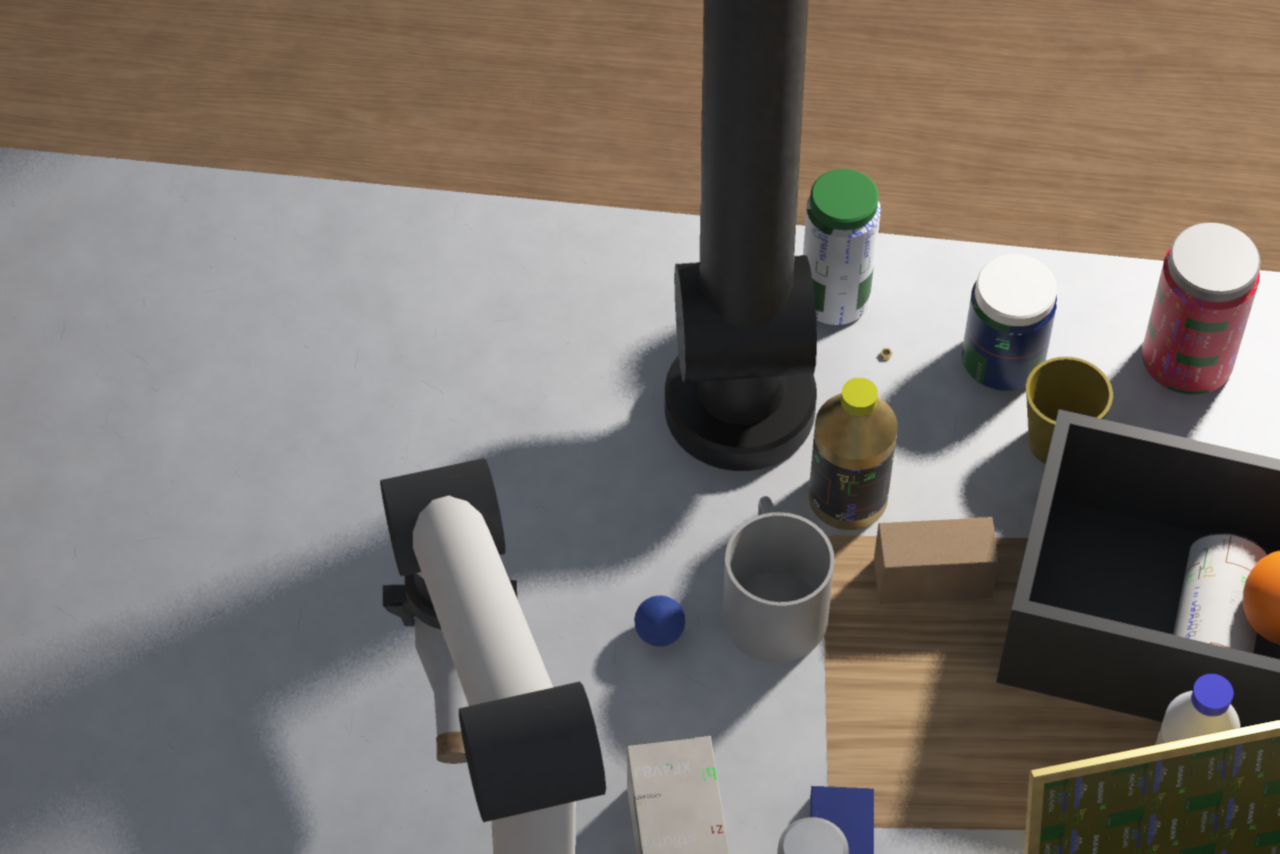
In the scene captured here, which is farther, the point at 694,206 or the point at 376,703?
the point at 694,206

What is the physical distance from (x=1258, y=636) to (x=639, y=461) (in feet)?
1.799

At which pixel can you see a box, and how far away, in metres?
[935, 560], 2.369 metres

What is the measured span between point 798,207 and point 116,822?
5.239ft

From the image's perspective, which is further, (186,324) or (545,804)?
(186,324)

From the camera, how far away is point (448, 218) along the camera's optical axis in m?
2.646

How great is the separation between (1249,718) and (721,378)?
20.25 inches

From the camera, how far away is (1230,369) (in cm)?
252.2

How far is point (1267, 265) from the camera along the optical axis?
3591 millimetres

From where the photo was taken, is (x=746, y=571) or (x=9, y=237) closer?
(x=746, y=571)

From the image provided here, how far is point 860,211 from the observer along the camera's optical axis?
2455 millimetres

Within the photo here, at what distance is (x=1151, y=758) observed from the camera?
2.119 meters

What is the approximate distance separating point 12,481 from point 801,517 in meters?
0.692

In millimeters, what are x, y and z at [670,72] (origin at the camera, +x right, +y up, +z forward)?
(40, 468, 3770)

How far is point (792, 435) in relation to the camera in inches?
97.31

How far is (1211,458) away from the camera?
7.740 feet

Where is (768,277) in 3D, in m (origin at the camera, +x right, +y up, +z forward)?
(0.104, 0.121, 2.317)

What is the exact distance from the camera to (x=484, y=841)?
2291 millimetres

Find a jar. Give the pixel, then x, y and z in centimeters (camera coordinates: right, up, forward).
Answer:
(842, 243), at (17.5, 15.9, 247.1)
